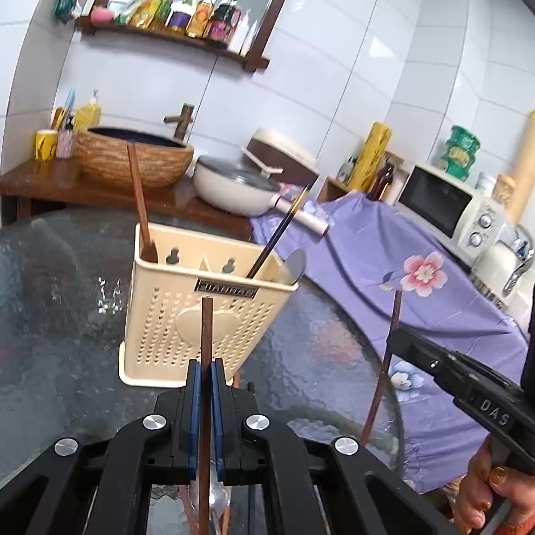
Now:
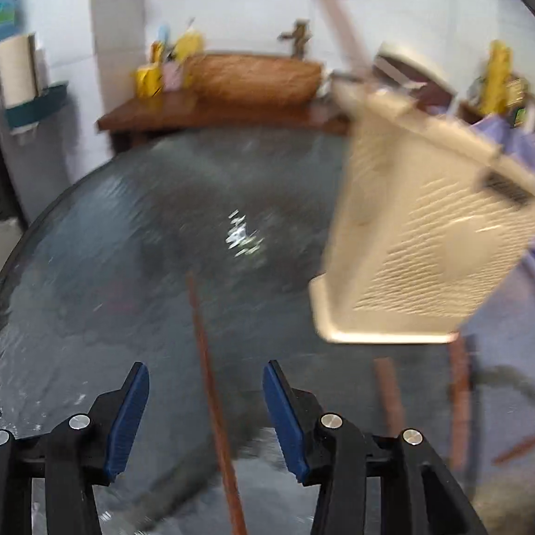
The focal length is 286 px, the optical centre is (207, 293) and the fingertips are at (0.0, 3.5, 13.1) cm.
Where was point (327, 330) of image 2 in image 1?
[122, 377]
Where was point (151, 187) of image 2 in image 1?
[24, 262]
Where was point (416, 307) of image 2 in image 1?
[180, 362]
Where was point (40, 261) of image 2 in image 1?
out of view
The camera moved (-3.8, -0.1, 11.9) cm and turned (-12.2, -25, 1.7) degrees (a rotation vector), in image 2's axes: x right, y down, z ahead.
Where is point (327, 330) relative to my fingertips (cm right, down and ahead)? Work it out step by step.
In image 1: (122, 377)
Lens distortion: too large to triangulate
Depth by eye ≈ 18.6 cm
Right of the camera ≈ 8.3 cm
Down from the camera ≈ 2.6 cm
Offset = (right, down, depth) − fingertips = (8.3, 2.6, 18.6) − (0.0, 3.5, 13.1) = (8.3, -0.9, 5.5) cm
Between the fingers? no
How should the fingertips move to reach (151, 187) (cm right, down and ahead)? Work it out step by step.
In image 1: (24, 262)
Lens distortion: too large to triangulate
Depth by eye ≈ 33.1 cm
Right of the camera ≈ -6.9 cm
Down from the camera ≈ -13.0 cm
Offset = (right, down, depth) − fingertips = (-6.9, -13.0, 33.1) − (0.0, 3.5, 13.1) = (-6.9, -16.5, 20.0) cm
Between the fingers? no
